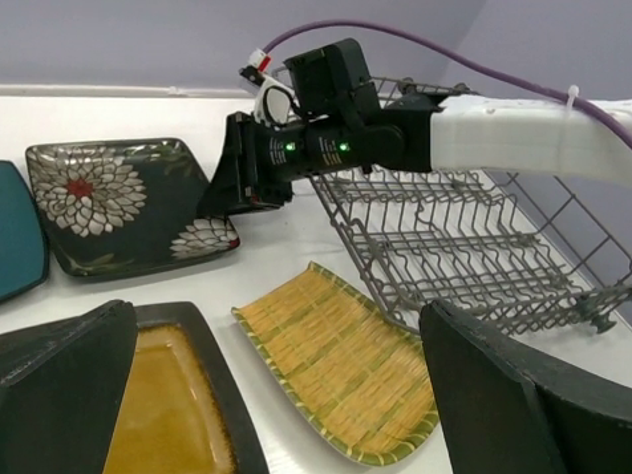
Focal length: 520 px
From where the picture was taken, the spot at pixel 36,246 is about 474mm away.
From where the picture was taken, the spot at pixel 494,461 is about 97mm away.
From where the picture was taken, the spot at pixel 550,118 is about 398mm away.
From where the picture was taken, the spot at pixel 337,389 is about 507mm away.
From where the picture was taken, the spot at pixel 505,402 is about 92mm away.
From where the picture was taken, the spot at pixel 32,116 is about 620mm away.
